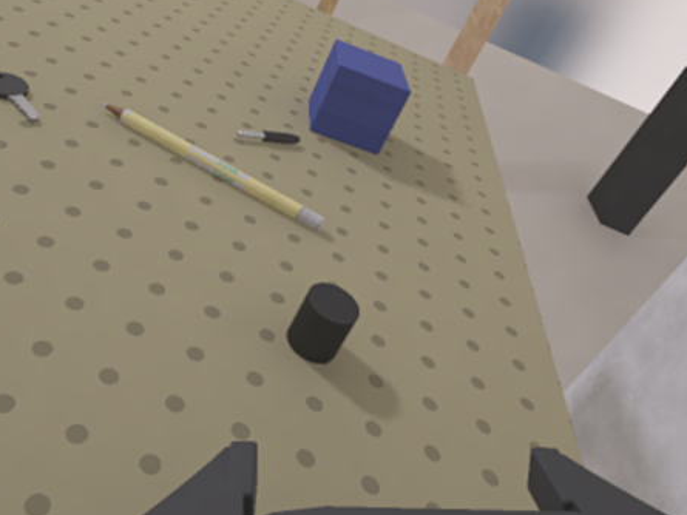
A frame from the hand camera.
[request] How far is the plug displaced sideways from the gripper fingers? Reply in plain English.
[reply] For the plug: 4 centimeters to the left.
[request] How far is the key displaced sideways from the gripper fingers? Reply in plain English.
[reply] For the key: 17 centimeters to the left.
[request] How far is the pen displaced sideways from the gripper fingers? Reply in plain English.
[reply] For the pen: 6 centimeters to the left.
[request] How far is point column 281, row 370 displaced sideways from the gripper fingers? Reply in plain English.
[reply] For point column 281, row 370: 3 centimeters to the left.
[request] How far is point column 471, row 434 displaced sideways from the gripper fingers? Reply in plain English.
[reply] For point column 471, row 434: 5 centimeters to the right.
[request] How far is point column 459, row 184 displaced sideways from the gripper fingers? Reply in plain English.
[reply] For point column 459, row 184: 9 centimeters to the right.
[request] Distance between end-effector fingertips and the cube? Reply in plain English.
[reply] Around 29 centimeters to the cube.
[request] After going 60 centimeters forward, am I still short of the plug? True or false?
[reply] False.
